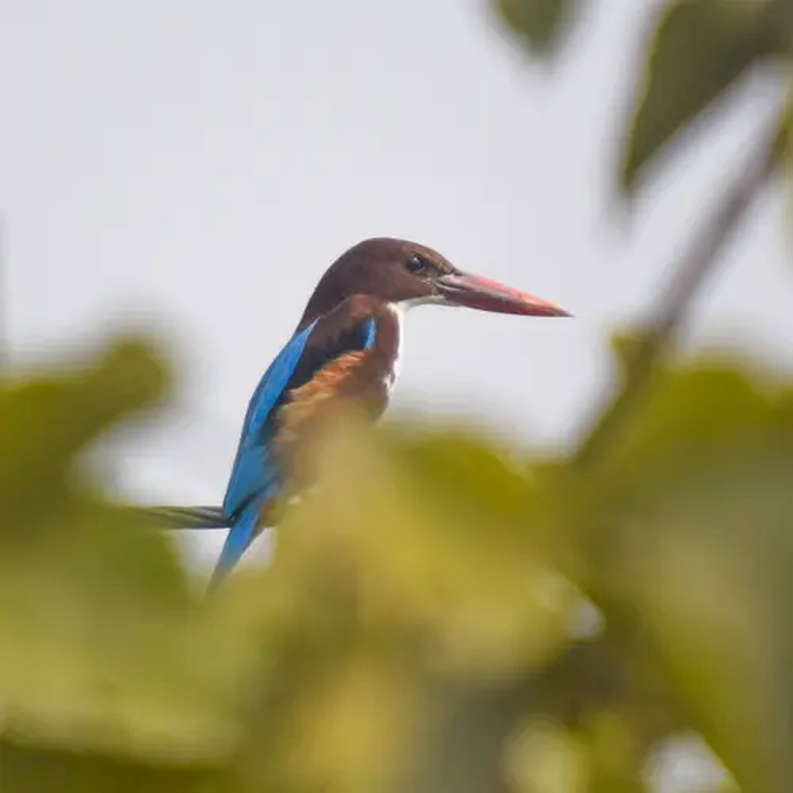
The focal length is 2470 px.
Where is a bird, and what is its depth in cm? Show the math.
Pixel: (337, 371)
Edge pixels: (194, 527), (441, 257)
Apparent span = sqrt((441 - 194)**2 + (527 - 257)**2) = 366 px
Actual span ~ 16.3 cm
Depth = focal length * actual span / apparent span = 2470 * 16.3 / 366 = 110.0 cm
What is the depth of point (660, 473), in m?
0.452
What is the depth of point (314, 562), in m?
0.451
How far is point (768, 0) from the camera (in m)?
0.482
